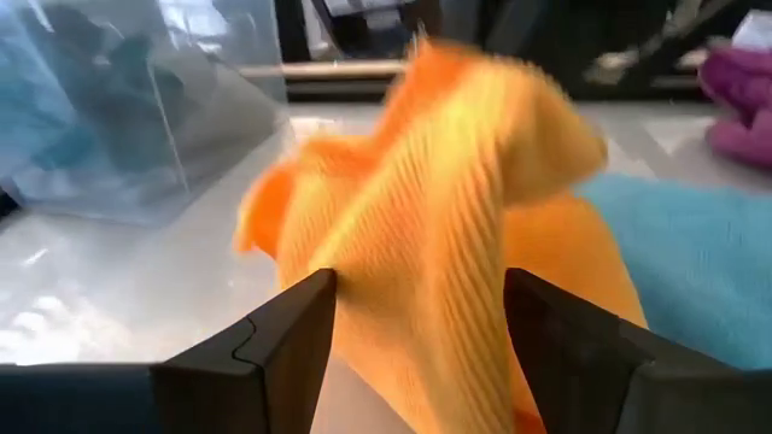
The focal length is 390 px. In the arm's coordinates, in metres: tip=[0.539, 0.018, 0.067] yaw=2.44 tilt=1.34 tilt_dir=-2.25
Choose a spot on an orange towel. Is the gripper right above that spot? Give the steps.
Orange towel: at (422, 205)
Where the gripper would land: (424, 288)
Offset right in the image ≈ 0.001 m
Offset up in the image ≈ -0.004 m
Image right, in the arm's axes = (cos(yaw), sin(yaw)) = (cos(2.44), sin(2.44)) = (-0.764, 0.645)
Image up, in the arm's axes = (-sin(yaw), cos(yaw)) = (-0.645, -0.764)
Move = offset right × image right + offset up × image up = 0.001 × (-0.764, 0.645) + (-0.004) × (-0.645, -0.764) = (0.002, 0.004) m
New position = tip + move = (0.539, 0.018) + (0.002, 0.004) = (0.541, 0.022) m
Distance to move = √(0.002² + 0.004²) = 0.004 m
Lined up (within 0.02 m)? 0.004 < 0.02, so yes
